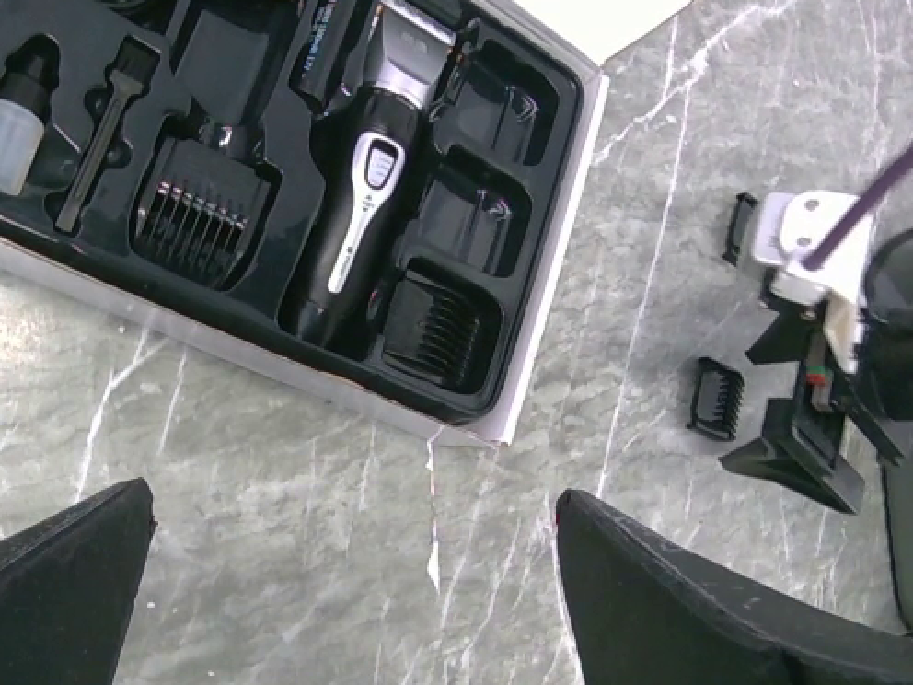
The photo shows the box located at (580,24), relative to the black hair clipper, on the right.
If the robot picked up the small white bottle, it would carry it to the black hair clipper by moving it to the right in the frame.
Toward the small white bottle, the box located at (580,24) must move in the image in this vertical direction: down.
